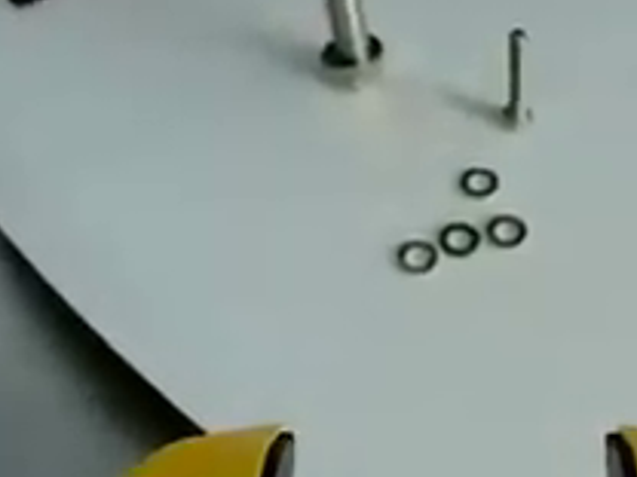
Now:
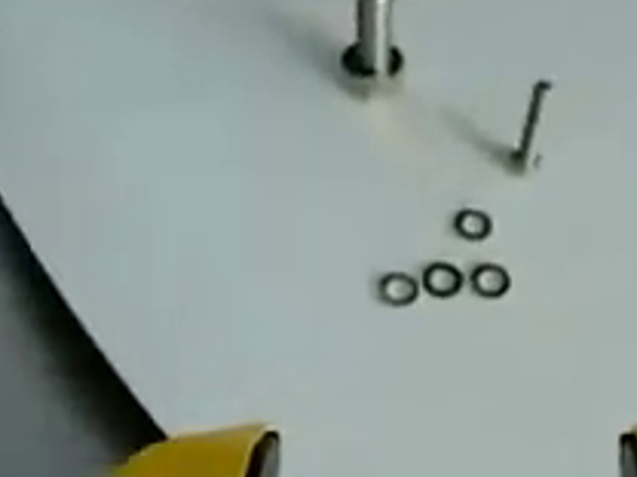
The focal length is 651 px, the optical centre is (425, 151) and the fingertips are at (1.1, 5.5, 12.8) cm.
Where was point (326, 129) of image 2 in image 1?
[315, 126]
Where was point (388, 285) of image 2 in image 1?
[405, 254]
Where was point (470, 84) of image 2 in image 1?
[451, 54]
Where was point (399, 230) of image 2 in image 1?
[406, 202]
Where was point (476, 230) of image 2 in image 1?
[482, 187]
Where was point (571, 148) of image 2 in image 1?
[562, 100]
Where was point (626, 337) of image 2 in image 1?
out of view
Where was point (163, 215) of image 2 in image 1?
[175, 234]
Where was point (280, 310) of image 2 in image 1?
[301, 299]
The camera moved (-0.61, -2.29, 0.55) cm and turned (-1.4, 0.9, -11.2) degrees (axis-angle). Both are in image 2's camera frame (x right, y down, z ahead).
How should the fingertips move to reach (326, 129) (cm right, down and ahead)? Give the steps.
Match in image 1: (315, 126)
Lens distortion: small
With the camera's turn undone = (315, 126) rotated by (1.4, -0.9, 11.2) degrees = (313, 88)
Disparity in y = 88 − 129 = -41 px
Pixels from centre = 88 − 151 = -63 px
Depth = (focal length × move down − pixels from centre × move ahead) ÷ disparity = (651 × (-2.29) − (-63) × 0.55) ÷ (-41) = (-1490.79 − (-34.65)) ÷ (-41) = -1456.14 ÷ (-41) = 35.5 cm
Right of the camera = (x − centre x) × depth ÷ focal length = (326 − 425) × 35.5 ÷ 651 = -5.4 cm
Down from the camera = (y − centre y) × depth ÷ focal length = (129 − 151) × 35.5 ÷ 651 = -1.2 cm
Offset = (right, down, depth) − fingertips = (-5.4, -1.2, 35.5) − (1.1, 5.5, 12.8) = (-6.5, -6.7, 22.7) cm
Would closing now pinch that exact spot? no
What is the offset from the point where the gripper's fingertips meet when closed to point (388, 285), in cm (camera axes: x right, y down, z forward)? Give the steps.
Match in image 1: (405, 254)
Lens distortion: small
With the camera's turn undone = (405, 254) rotated by (1.4, -0.9, 11.2) degrees = (377, 231)
Disparity in y = 231 − 285 = -54 px
Pixels from centre = 231 − 151 = 80 px
Depth = (focal length × move down − pixels from centre × move ahead) ÷ disparity = (651 × (-2.29) − 80 × 0.55) ÷ (-54) = (-1490.79 − 44) ÷ (-54) = -1534.79 ÷ (-54) = 28.4 cm
Right of the camera ≈ -1.6 cm
Down from the camera ≈ 6.0 cm
Offset = (right, down, depth) − fingertips = (-1.6, 6.0, 28.4) − (1.1, 5.5, 12.8) = (-2.7, 0.5, 15.6) cm
Would closing now pinch that exact spot? no
